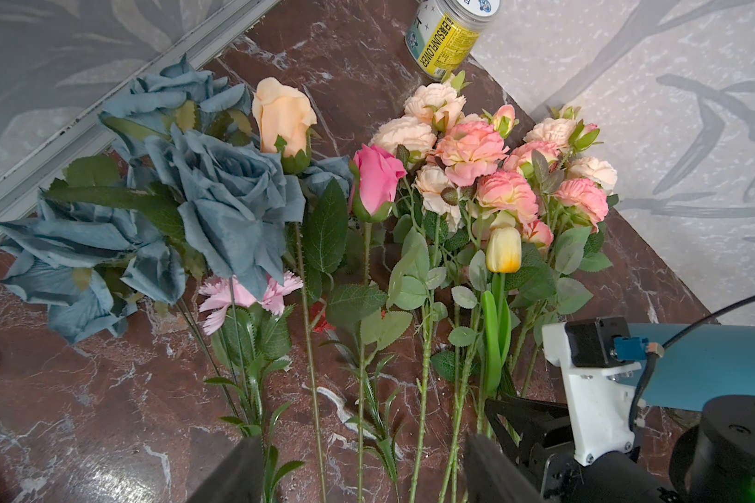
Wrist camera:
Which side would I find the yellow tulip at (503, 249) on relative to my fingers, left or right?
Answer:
right
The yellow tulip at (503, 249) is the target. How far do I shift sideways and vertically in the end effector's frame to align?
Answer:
5.4 inches right, 1.1 inches down
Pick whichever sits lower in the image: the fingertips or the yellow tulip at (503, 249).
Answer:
the fingertips
